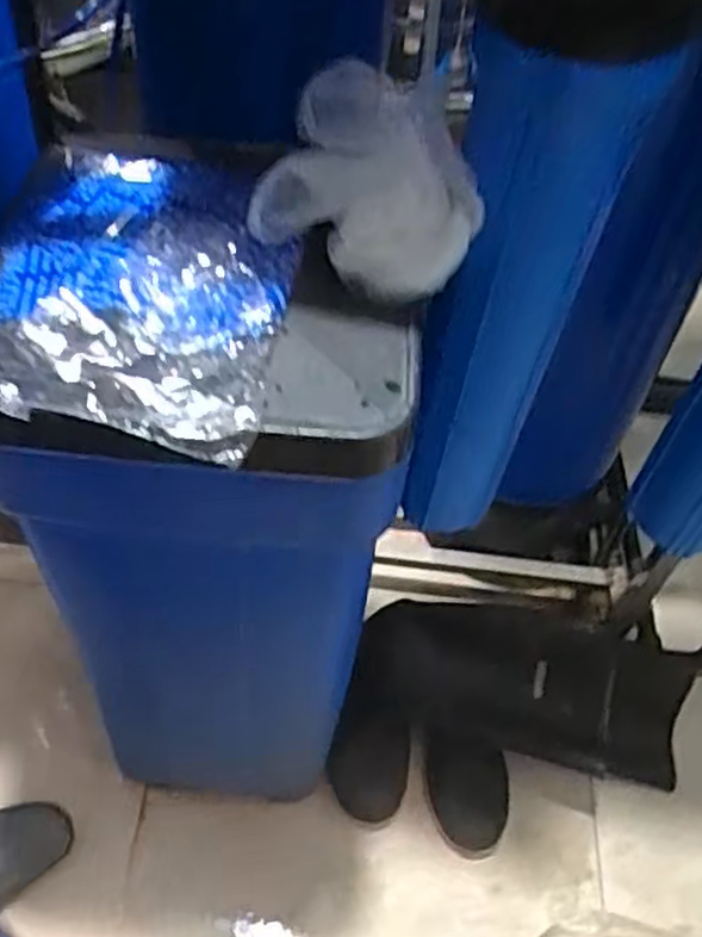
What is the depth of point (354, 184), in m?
0.557
